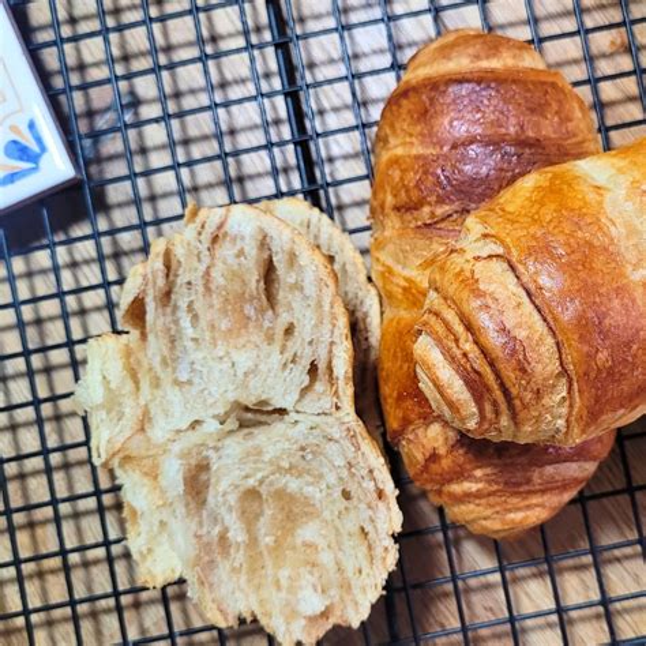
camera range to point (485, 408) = 31.8 centimetres
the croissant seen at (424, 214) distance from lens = 34.9 centimetres
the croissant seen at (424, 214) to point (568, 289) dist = 5.5 centimetres
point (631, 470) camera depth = 39.3 centimetres
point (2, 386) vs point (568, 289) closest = point (568, 289)
